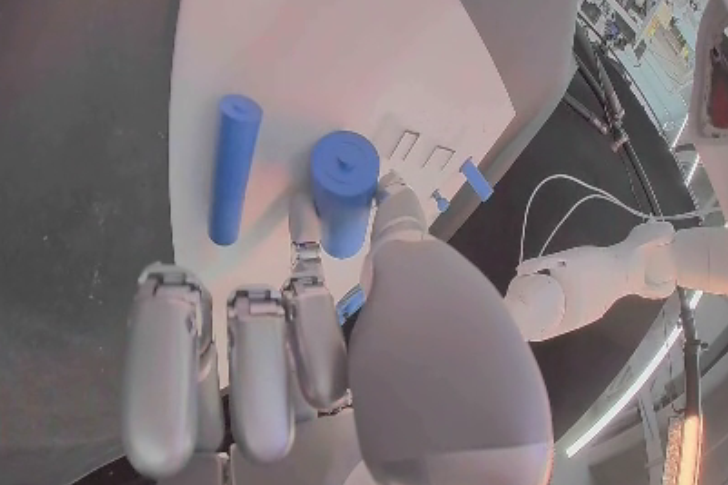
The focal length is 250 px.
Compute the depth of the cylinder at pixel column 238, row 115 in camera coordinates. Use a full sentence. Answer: The cylinder at pixel column 238, row 115 appears at a camera distance of 6.5 centimetres.
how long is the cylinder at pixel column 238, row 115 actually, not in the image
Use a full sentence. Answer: The actual length of the cylinder at pixel column 238, row 115 is close to 4.9 centimetres.
